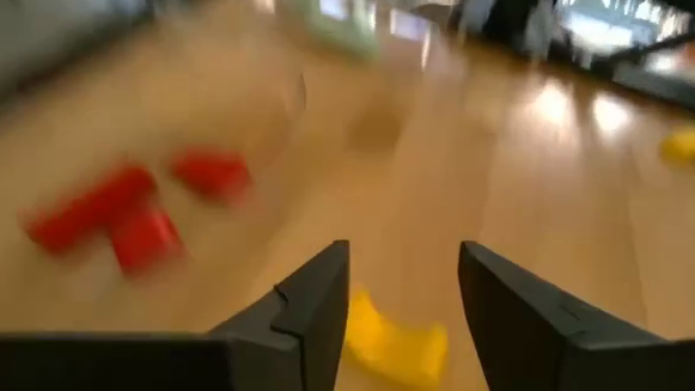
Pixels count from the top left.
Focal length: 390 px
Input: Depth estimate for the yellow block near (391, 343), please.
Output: 24.9 centimeters or so.
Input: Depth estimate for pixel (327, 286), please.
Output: 7.8 centimeters or so.
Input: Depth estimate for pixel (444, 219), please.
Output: 33.7 centimeters or so.
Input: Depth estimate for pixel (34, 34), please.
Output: 170.5 centimeters or so.
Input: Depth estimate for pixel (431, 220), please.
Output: 33.3 centimeters or so.
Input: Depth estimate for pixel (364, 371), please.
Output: 24.4 centimeters or so.
